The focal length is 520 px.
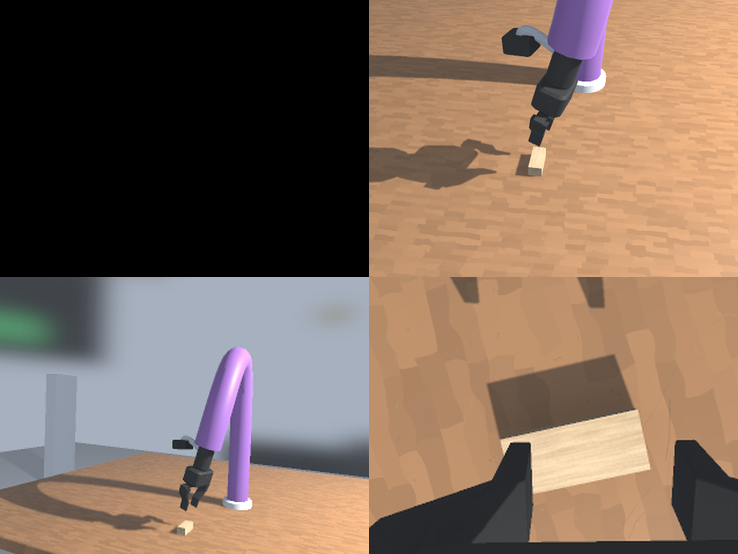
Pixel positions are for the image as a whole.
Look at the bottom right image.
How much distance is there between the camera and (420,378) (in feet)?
0.665

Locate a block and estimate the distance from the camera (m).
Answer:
(584, 449), 0.182 m

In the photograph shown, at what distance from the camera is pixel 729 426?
0.639 ft

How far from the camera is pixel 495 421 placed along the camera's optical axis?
201mm

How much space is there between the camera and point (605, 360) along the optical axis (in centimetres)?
19.7

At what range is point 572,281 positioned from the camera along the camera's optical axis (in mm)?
196

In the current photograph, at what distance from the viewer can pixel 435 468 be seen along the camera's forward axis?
0.670 ft

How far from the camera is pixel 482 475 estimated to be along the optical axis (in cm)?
20.3

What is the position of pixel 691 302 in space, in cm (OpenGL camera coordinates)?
(5.1, 4.2, -19.3)

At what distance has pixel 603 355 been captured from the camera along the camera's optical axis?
0.646ft
